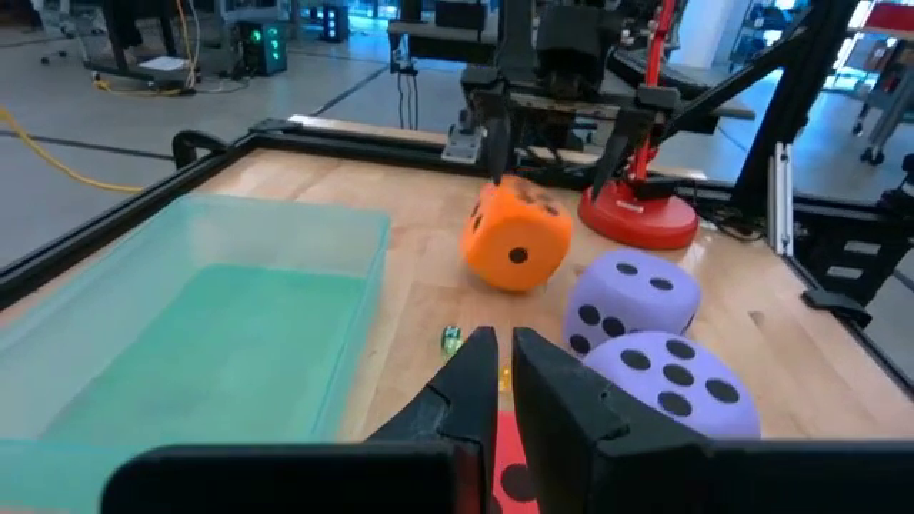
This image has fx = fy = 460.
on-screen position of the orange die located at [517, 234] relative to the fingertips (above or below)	above
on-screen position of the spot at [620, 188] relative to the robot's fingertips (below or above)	above
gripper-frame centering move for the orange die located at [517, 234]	3.8 centimeters to the right, then 5.9 centimeters down
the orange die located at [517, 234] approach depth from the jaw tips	28.5 centimeters
